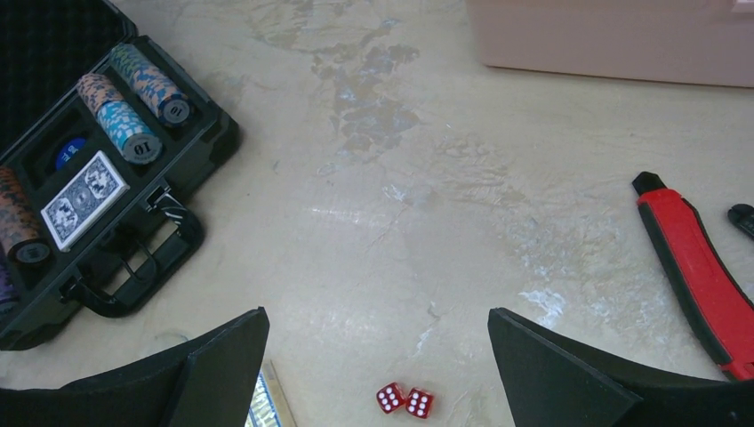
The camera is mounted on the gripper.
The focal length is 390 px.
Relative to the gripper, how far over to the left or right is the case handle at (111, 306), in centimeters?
27.1 to the left

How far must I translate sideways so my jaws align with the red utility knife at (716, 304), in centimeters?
22.3 to the right

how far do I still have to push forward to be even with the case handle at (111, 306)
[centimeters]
14.6

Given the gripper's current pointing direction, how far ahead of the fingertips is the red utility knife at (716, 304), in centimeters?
6.1

